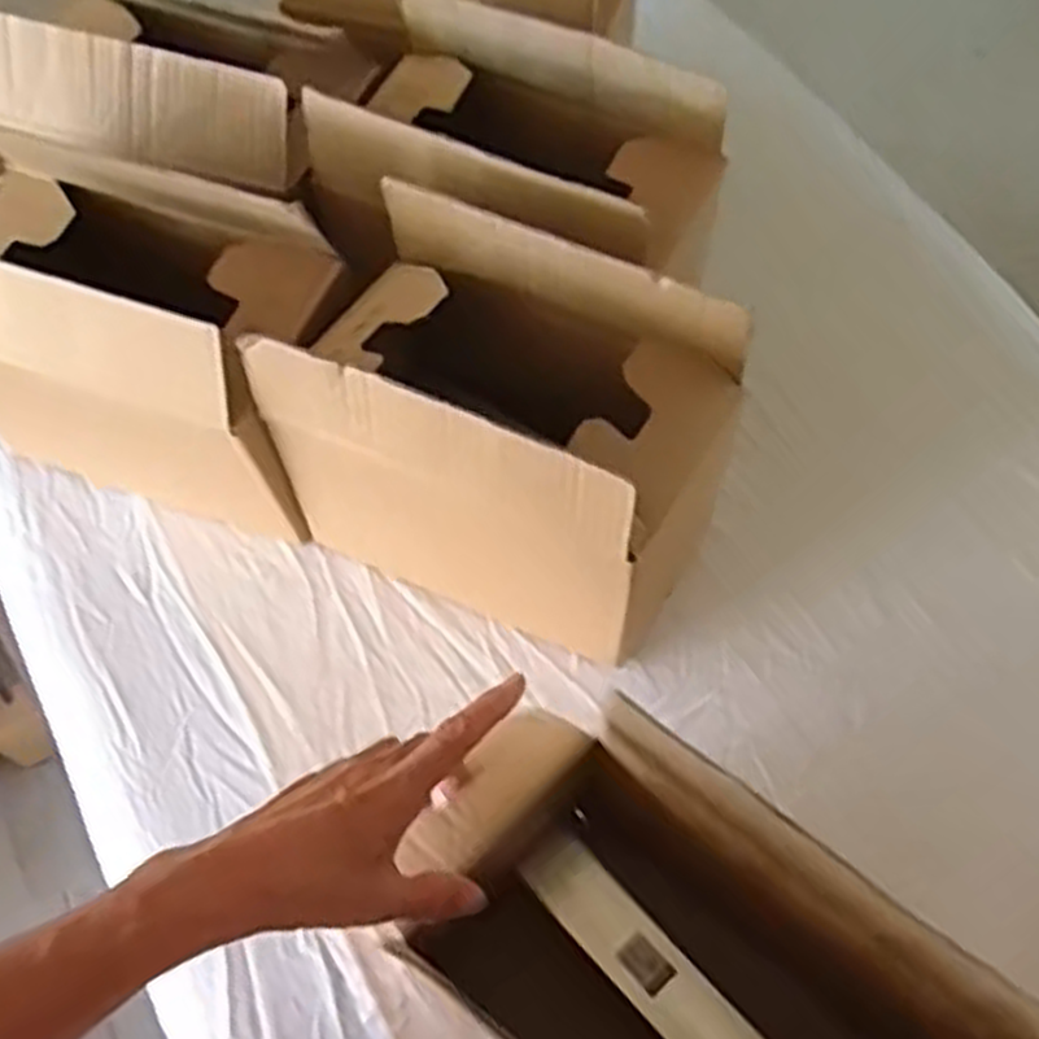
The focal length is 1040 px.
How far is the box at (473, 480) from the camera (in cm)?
62.6
